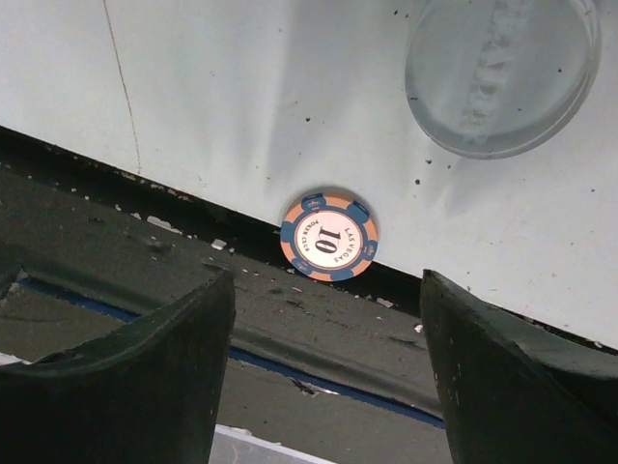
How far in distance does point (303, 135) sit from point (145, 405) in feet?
0.345

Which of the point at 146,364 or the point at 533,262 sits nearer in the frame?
the point at 146,364

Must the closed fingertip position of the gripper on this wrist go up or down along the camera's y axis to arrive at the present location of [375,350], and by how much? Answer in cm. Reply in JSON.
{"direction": "down", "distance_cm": 3.9}

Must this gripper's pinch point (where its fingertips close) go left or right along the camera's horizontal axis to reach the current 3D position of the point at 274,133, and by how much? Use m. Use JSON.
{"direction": "left", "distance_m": 0.019}

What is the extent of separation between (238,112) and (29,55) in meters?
0.077

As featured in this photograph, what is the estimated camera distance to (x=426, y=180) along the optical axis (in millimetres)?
153

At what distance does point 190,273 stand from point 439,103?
126 millimetres

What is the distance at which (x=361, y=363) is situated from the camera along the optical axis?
0.202 meters

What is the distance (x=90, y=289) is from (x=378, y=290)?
0.137 meters

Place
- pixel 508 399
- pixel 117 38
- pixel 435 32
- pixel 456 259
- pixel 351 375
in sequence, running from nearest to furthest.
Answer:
pixel 508 399
pixel 435 32
pixel 117 38
pixel 456 259
pixel 351 375

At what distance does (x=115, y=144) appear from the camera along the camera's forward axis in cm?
16.6

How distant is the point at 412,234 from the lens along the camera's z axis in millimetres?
165

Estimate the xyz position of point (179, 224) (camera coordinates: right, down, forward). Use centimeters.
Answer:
(-5.5, -0.3, 17.9)

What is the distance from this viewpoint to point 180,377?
9.2 centimetres

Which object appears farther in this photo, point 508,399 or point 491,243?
point 491,243

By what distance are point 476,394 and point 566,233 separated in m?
0.097

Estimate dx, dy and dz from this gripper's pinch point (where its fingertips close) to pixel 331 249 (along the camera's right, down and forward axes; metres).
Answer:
(0.003, -0.010, 0.022)

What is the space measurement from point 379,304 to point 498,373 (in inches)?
4.17

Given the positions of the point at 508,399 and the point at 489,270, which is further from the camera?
the point at 489,270

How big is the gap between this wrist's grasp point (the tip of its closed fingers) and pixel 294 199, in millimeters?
37

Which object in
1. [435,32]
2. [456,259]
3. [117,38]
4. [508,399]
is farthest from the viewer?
[456,259]

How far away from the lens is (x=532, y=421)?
0.064m

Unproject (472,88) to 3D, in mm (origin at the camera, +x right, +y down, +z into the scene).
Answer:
(53, -46, 131)

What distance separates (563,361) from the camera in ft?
0.222

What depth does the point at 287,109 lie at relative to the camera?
0.148 metres

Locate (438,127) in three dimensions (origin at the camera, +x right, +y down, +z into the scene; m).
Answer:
(0.044, -0.035, 0.138)

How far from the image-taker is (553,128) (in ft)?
0.434
